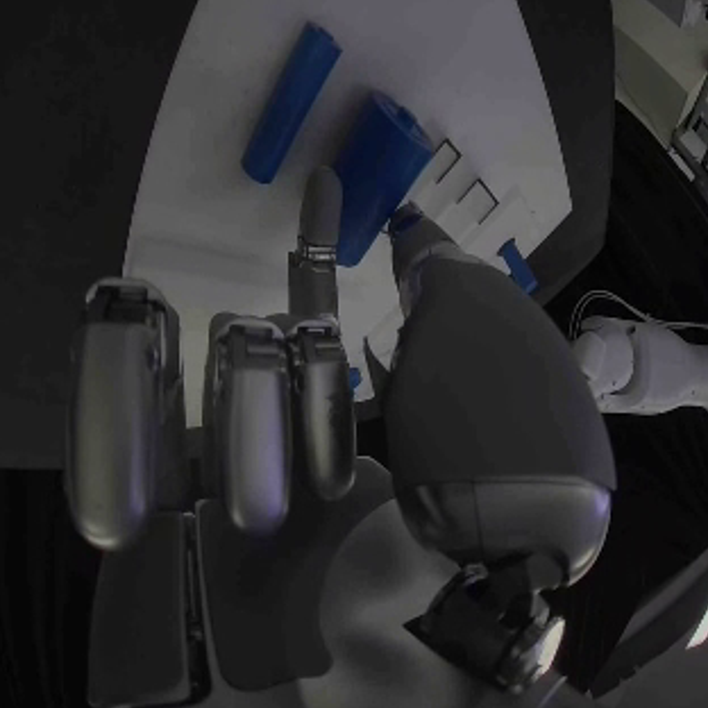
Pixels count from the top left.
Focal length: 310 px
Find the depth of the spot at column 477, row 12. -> The camera is separated from the spot at column 477, row 12 by 9.4 cm.
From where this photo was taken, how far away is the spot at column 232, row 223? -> The distance between the camera and the spot at column 232, row 223 comes out to 13.1 cm.
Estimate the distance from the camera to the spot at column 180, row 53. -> Relative to the camera, the spot at column 180, row 53 sits at a depth of 6.8 cm.
